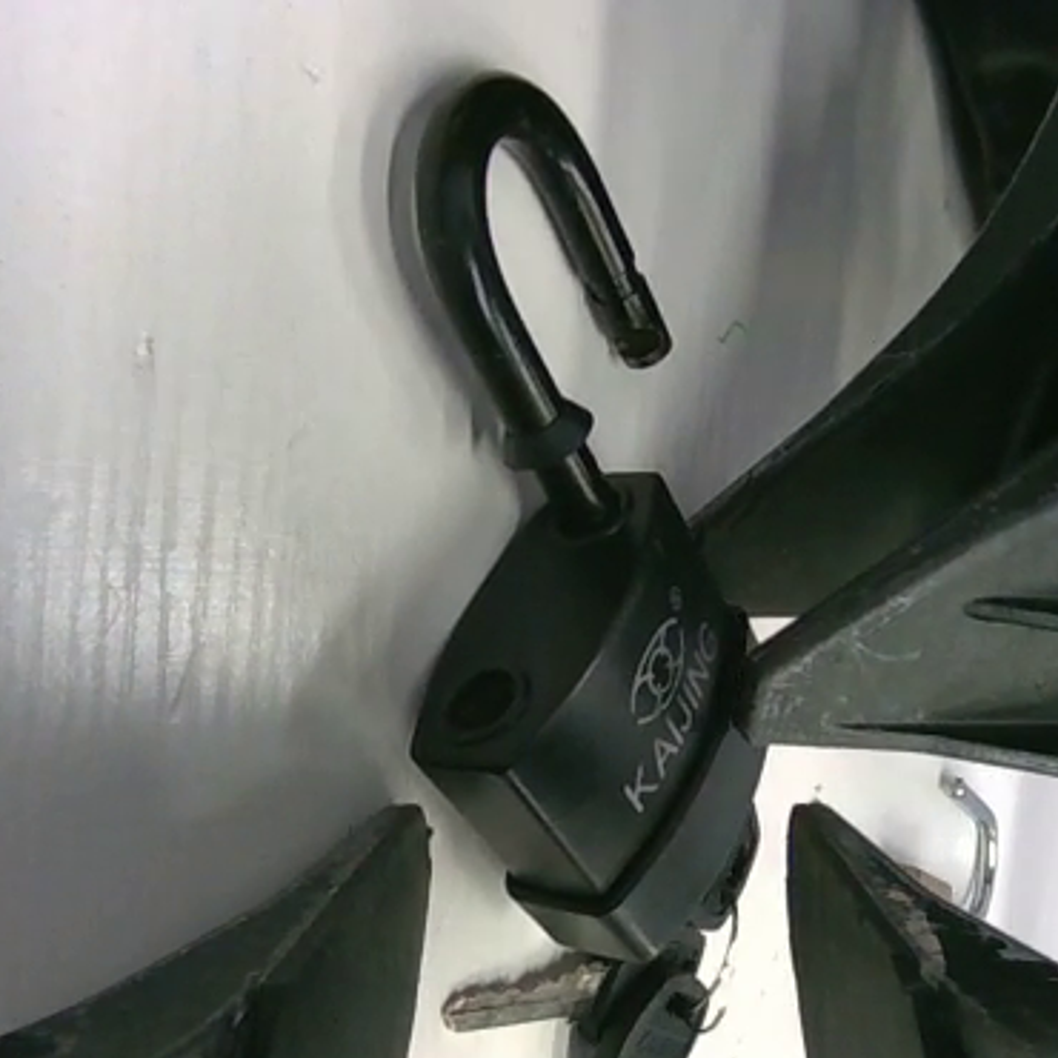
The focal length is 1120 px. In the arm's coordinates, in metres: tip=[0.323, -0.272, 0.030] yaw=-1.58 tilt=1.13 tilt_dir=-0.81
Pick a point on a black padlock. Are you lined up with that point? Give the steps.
Black padlock: at (579, 730)
Spot straight below the gripper: (599, 828)
Offset right in the image ≈ -0.006 m
Offset up in the image ≈ 0.015 m
Image right, in the arm's axes = (cos(yaw), sin(yaw)) = (cos(-1.58), sin(-1.58)) = (-0.009, -1.000)
Image up, in the arm's axes = (-sin(yaw), cos(yaw)) = (1.000, -0.009)
Move = offset right × image right + offset up × image up = -0.006 × (-0.009, -1.000) + 0.015 × (1.000, -0.009) = (0.015, 0.006) m
Goal = tip + move = (0.323, -0.272) + (0.015, 0.006) = (0.338, -0.266) m
Distance to move = √(0.015² + 0.006²) = 0.016 m
Lined up (within 0.02 m)? 0.016 < 0.02, so yes
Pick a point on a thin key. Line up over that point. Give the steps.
Thin key: at (553, 993)
Spot straight below the gripper: (599, 828)
Offset right in the image ≈ 0.018 m, ignoring height (the point only appears left of the landing spot because of the viewpoint)
Offset up in the image ≈ -0.038 m
Image right, in the arm's axes = (cos(yaw), sin(yaw)) = (cos(-1.58), sin(-1.58)) = (-0.009, -1.000)
Image up, in the arm's axes = (-sin(yaw), cos(yaw)) = (1.000, -0.009)
Move = offset right × image right + offset up × image up = 0.018 × (-0.009, -1.000) + (-0.038) × (1.000, -0.009) = (-0.038, -0.018) m
Goal = tip + move = (0.323, -0.272) + (-0.038, -0.018) = (0.285, -0.290) m
Distance to move = √((-0.038)² + (-0.018)²) = 0.042 m
Lined up already (within 0.02 m)? 0.042 ≥ 0.02, so no
